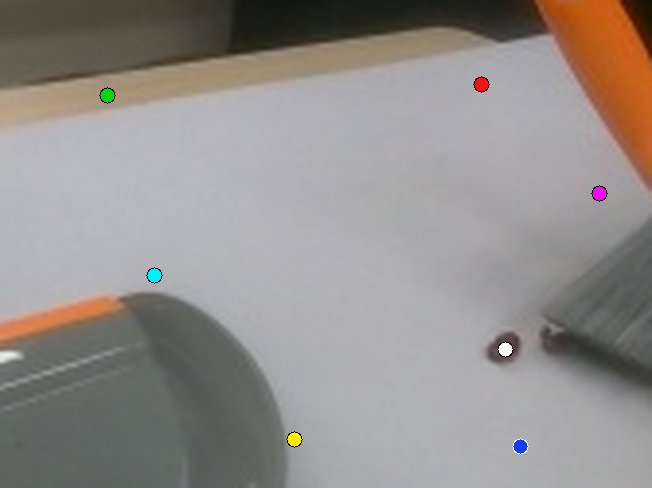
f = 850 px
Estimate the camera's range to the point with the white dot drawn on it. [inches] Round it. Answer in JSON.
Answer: {"answer_in": 12}
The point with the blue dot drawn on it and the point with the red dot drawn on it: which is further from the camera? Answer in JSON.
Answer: {"answer": "point with the red dot drawn on it"}
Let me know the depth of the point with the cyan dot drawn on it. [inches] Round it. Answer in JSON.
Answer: {"answer_in": 12}
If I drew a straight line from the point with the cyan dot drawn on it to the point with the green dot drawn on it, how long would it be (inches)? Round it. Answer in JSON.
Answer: {"answer_in": 10}
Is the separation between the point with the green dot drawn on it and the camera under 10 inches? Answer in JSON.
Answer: {"answer": false}
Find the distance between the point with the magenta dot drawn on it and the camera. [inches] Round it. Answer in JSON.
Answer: {"answer_in": 18}
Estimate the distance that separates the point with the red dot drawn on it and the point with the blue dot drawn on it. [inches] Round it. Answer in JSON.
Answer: {"answer_in": 14}
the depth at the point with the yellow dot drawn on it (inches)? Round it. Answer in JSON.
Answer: {"answer_in": 10}
